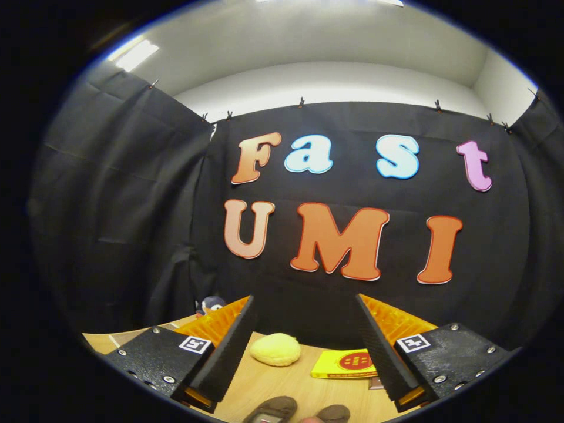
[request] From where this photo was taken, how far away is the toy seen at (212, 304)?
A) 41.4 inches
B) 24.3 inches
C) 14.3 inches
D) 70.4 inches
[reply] B
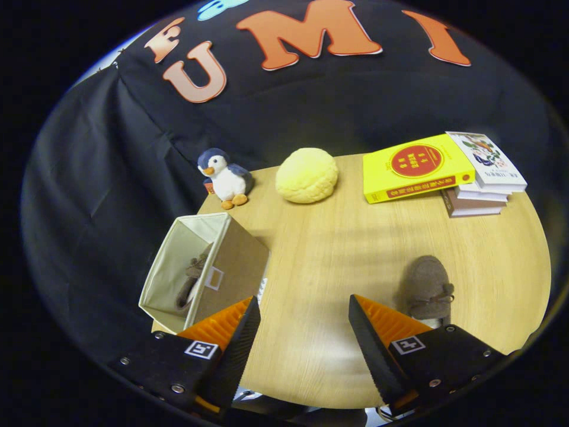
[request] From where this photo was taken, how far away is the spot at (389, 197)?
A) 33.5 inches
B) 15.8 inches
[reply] B
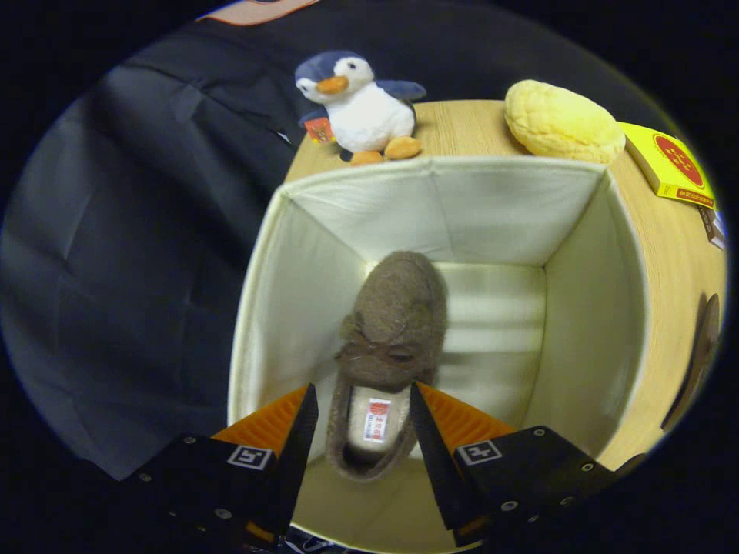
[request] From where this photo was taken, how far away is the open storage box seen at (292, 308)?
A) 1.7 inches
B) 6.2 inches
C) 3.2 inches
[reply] B
